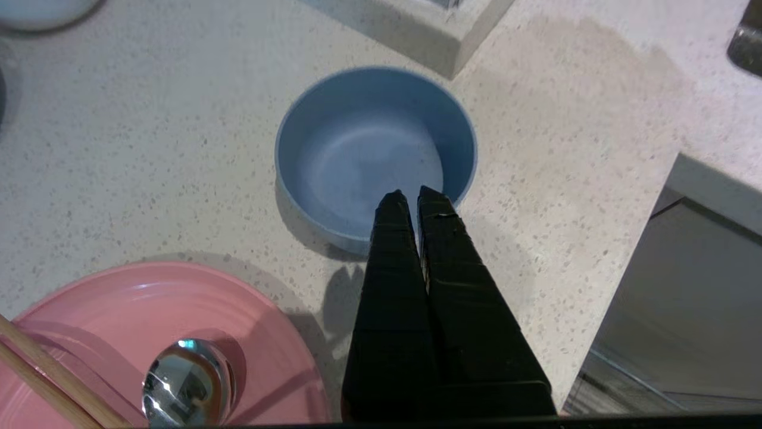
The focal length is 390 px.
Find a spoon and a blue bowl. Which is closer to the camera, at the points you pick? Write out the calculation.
Spoon: at (187, 382), depth: about 20.7 cm
Blue bowl: at (375, 155), depth: about 27.5 cm
Compare the depths: 20.7 < 27.5
Closer: spoon
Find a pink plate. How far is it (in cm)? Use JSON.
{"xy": [179, 322], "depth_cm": 23.2}
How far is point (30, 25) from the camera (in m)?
0.32
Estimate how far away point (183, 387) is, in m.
0.21
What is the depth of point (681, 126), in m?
0.31
